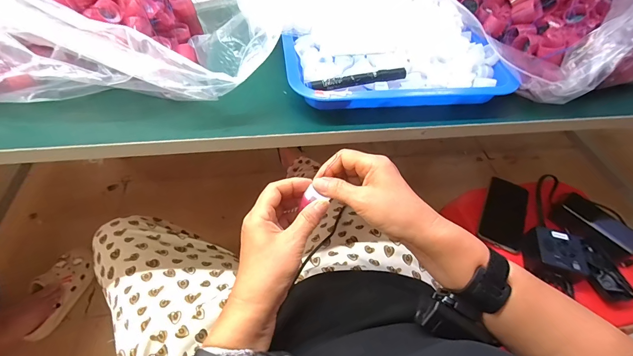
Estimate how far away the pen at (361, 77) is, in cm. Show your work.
Edges: (307, 87), (406, 71)
Actual size parallel to the image plane ≈ 12.5 cm
Size in pixels = sqrt((406 - 307)^2 + (87 - 71)^2) = 100 px
Focal length ≈ 310 px
Distance = focal length * actual size / size in pixels = 310 * 12.5 / 100 = 38.8 cm
